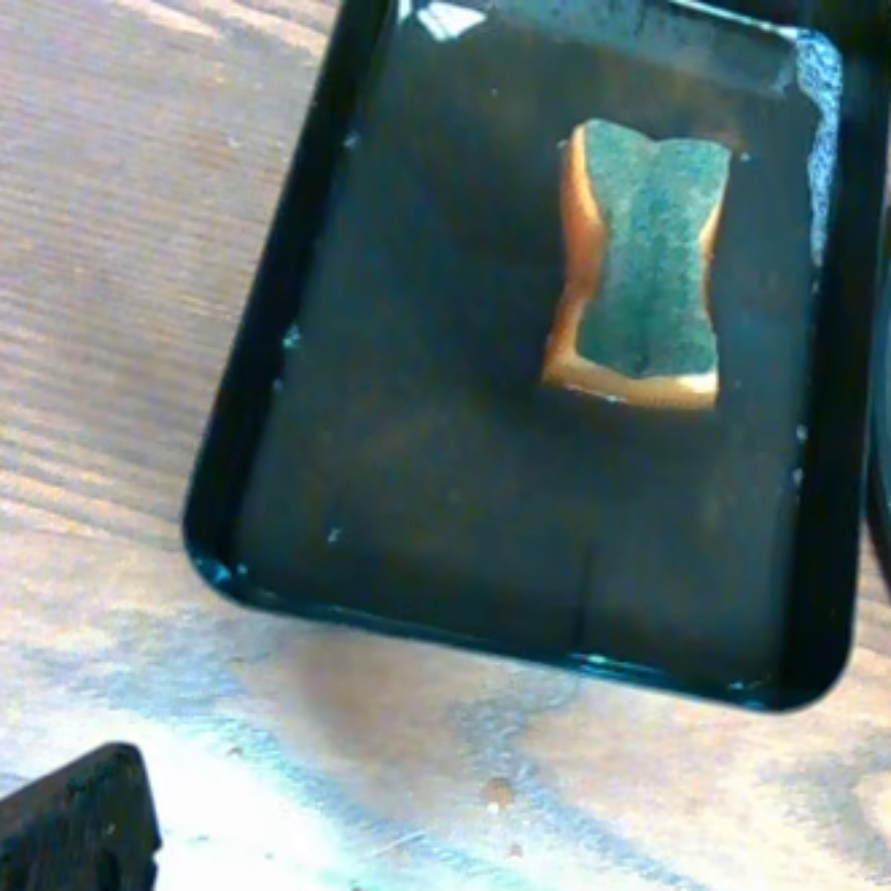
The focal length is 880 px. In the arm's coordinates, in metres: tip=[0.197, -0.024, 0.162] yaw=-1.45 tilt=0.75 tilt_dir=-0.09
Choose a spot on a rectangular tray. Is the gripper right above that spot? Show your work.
Rectangular tray: pixel (407, 458)
Going straight down, the gripper lands at: (427, 754)
Gap right in the image ≈ -0.011 m
Gap up in the image ≈ 0.090 m
Image right, in the arm's axes = (cos(yaw), sin(yaw)) = (cos(-1.45), sin(-1.45)) = (0.121, -0.993)
Image up, in the arm's axes = (-sin(yaw), cos(yaw)) = (0.993, 0.121)
Move = gap right × image right + gap up × image up = -0.011 × (0.121, -0.993) + 0.090 × (0.993, 0.121) = (0.088, 0.022) m
Target = tip + move = (0.197, -0.024) + (0.088, 0.022) = (0.285, -0.002) m
Length of the move = √(0.088² + 0.022²) = 0.091 m
Lined up (within 0.02 m)? 0.091 ≥ 0.02, so no
